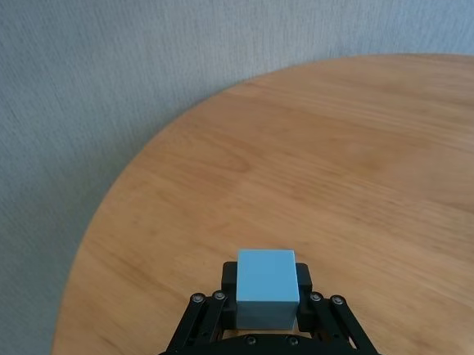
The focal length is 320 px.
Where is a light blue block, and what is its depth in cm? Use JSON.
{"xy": [268, 297], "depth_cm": 14.6}
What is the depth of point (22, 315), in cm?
43.7
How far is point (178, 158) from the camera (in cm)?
28.7
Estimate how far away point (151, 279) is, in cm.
19.6
